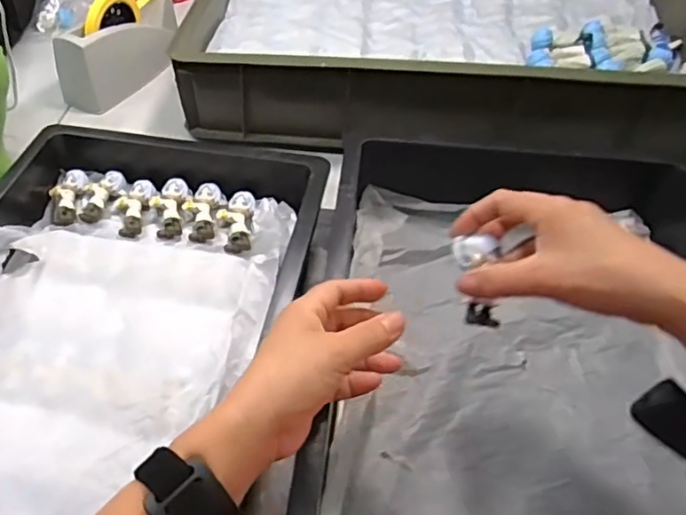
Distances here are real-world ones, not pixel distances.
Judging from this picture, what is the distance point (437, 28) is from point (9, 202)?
22.10 inches

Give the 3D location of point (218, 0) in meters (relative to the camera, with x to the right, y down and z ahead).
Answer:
(-0.165, -0.337, 0.750)

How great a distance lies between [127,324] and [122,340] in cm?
1.6

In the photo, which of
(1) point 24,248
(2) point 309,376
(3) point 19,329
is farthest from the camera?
(1) point 24,248

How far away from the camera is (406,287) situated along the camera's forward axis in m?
0.566

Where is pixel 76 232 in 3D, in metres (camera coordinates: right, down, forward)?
(-0.264, -0.025, 0.543)

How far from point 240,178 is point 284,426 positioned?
34.6cm

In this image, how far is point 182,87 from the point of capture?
0.649 meters

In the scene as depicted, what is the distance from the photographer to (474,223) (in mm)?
443

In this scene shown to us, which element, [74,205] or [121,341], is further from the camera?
[74,205]

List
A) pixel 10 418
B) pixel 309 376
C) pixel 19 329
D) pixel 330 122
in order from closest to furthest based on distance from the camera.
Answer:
pixel 309 376, pixel 10 418, pixel 19 329, pixel 330 122

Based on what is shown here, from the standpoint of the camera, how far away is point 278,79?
0.644 metres

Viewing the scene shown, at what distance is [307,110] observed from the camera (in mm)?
676

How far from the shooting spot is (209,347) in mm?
470

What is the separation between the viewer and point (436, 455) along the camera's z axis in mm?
469

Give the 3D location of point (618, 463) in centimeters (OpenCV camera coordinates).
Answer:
(18.8, 14.6, 48.3)

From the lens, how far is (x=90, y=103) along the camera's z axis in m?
0.704

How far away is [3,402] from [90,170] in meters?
0.265

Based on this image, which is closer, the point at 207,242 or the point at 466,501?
the point at 466,501

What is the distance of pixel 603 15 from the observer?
78.9cm

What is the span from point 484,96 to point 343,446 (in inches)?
15.48

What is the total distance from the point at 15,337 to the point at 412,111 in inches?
17.98

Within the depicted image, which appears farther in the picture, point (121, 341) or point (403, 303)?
point (403, 303)
